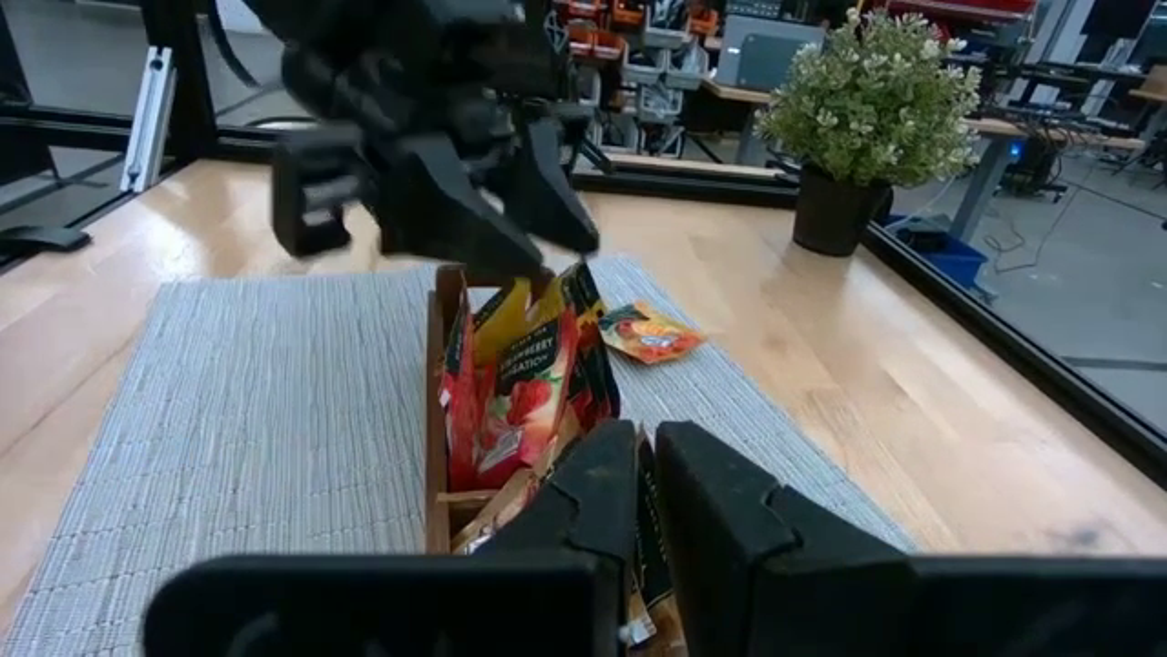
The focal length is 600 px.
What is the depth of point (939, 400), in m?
0.400
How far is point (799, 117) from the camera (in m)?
0.535
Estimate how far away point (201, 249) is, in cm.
45.4
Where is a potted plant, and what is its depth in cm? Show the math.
Position in the image: (865, 112)
Edges: (807, 46), (911, 185)
Span in the image = sqrt((911 - 807)^2 + (185 - 46)^2) = 174 px
Real span: about 15.5 cm
Depth = focal length * real span / span in the image = 600 * 15.5 / 174 = 53.4 cm
